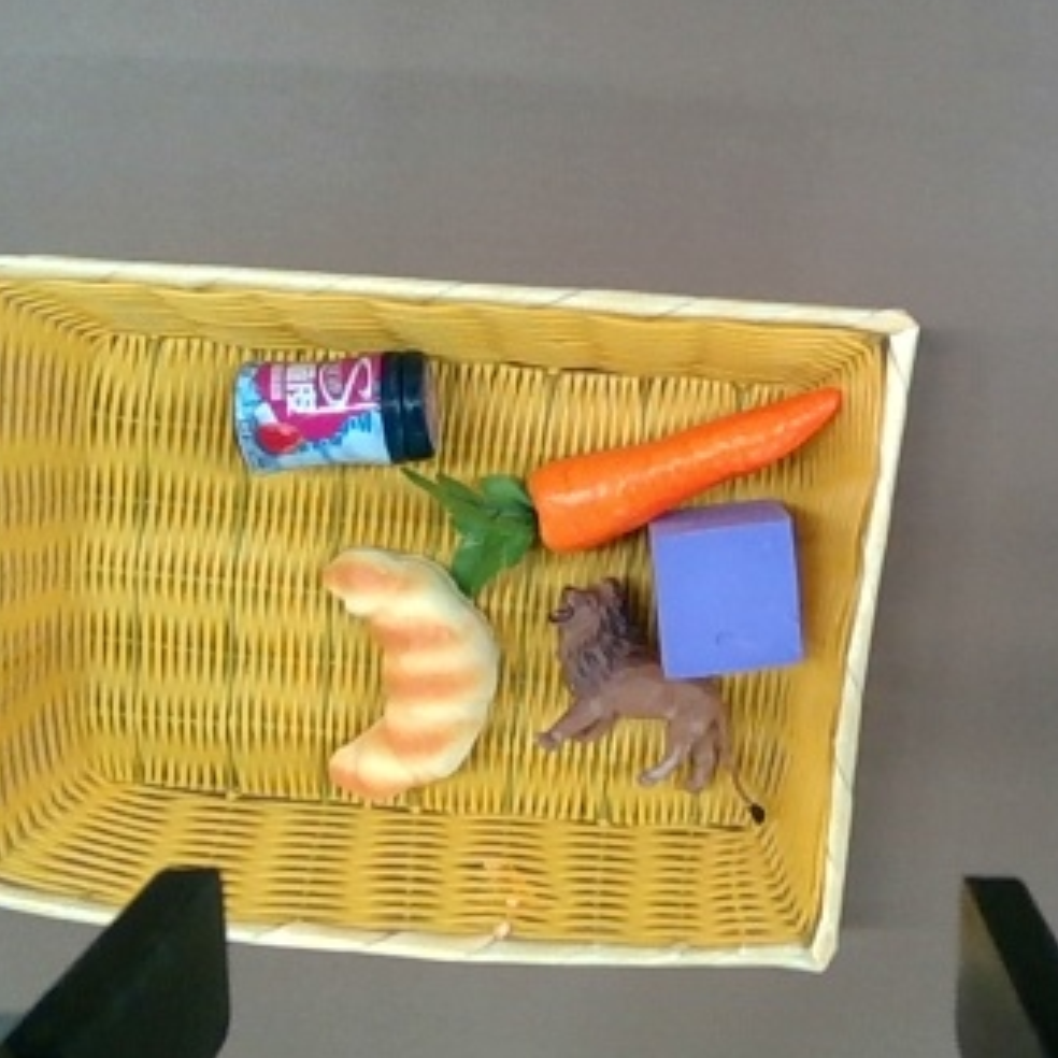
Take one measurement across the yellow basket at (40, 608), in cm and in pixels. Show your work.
Actual span ≈ 28.2 cm
Edge pixels: (391, 949), (429, 285)
Span in pixels = √((429 - 391)² + (949 - 285)²) = 665 px
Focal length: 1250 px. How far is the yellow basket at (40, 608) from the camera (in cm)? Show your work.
Depth = focal length × actual span / span in pixels = 1250 × 28.2 / 665 = 53.0 cm
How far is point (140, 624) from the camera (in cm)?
57.6
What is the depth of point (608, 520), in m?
0.538
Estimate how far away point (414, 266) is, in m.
0.556
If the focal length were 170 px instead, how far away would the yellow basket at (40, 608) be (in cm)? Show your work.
Depth = focal length × actual span / span in pixels = 170 × 28.2 / 665 = 7.2 cm
